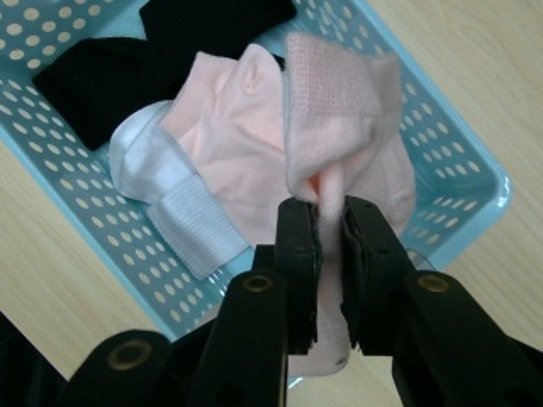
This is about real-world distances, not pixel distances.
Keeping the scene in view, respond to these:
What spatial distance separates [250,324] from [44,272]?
308 mm

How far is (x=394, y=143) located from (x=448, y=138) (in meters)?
0.093

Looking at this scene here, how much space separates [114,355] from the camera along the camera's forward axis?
0.186ft

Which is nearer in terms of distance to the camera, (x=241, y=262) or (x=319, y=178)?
(x=319, y=178)

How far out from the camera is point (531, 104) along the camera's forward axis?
10.85 inches

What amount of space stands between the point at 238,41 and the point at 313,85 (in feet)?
0.663

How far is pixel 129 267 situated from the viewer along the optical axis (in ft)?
0.745

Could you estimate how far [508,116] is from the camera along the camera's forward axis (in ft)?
0.909

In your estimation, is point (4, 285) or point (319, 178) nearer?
point (319, 178)

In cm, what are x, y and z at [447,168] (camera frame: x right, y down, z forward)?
(12.1, -2.4, 24.6)

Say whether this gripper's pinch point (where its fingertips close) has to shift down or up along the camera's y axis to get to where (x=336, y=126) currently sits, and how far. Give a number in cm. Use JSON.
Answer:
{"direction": "up", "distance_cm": 2.6}

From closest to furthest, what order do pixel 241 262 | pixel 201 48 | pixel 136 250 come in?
pixel 136 250 → pixel 201 48 → pixel 241 262

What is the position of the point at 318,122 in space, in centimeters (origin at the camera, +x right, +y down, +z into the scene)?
(1.2, -2.1, 9.4)

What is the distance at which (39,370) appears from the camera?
1.217ft

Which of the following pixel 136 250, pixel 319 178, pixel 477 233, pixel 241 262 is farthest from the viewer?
pixel 241 262

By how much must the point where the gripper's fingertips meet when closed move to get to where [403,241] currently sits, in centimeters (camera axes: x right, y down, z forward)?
(7.5, 2.0, 13.6)

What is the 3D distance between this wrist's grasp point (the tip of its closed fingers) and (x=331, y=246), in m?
0.012

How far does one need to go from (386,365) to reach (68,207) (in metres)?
0.254

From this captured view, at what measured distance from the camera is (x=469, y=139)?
201 mm

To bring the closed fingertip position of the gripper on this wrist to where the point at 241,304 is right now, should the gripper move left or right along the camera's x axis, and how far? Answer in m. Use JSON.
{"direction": "left", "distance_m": 0.021}

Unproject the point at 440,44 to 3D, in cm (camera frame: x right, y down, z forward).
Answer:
(13.2, -12.4, 28.0)

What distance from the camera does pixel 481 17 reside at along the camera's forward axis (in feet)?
0.908

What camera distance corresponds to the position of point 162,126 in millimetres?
263

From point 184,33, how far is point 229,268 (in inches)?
7.08

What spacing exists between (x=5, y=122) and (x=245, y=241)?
0.168m

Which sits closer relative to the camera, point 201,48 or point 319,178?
point 319,178

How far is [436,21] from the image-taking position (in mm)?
279
